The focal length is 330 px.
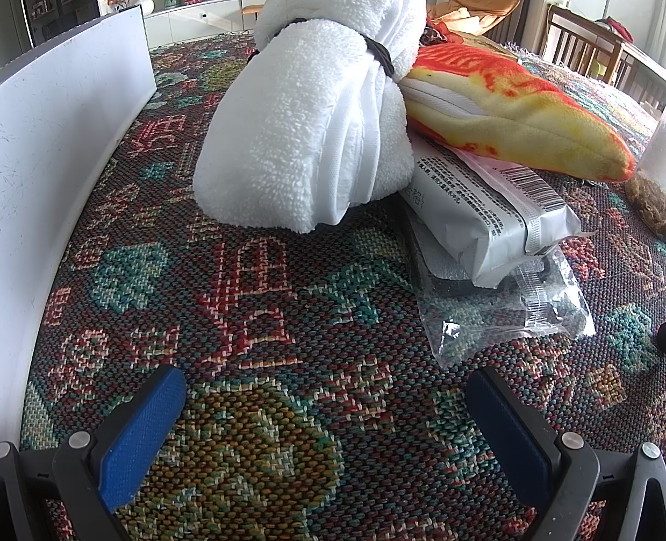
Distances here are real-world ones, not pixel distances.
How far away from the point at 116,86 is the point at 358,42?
0.693 ft

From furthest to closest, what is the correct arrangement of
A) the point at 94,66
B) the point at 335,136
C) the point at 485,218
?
the point at 94,66, the point at 485,218, the point at 335,136

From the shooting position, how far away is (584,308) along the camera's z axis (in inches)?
5.21

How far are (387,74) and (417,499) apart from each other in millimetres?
150

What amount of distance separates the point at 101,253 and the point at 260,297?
9.2 centimetres

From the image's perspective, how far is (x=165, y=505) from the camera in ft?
0.257

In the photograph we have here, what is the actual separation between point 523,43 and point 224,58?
8.649ft

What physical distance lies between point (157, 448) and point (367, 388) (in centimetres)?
7.3

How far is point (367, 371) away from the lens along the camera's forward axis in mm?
114

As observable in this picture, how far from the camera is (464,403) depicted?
0.106 meters

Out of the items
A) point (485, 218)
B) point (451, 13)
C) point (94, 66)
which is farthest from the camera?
point (451, 13)

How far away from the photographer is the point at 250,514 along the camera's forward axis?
0.265 ft

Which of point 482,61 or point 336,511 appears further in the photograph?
point 482,61

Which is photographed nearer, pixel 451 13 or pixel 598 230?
pixel 598 230

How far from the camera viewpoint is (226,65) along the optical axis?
0.305m

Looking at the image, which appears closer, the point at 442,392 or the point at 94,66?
the point at 442,392

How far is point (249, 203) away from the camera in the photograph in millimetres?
87

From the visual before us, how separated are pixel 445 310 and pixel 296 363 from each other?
0.063 m

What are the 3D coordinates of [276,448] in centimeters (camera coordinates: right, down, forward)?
(-1.8, 5.8, 9.6)

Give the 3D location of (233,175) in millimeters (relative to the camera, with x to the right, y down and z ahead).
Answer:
(-27, -26, 85)

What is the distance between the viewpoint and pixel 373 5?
8.6 centimetres

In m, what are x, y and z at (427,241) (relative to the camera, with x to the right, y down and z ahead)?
(0.039, -0.012, 0.134)

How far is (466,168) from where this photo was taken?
129 millimetres
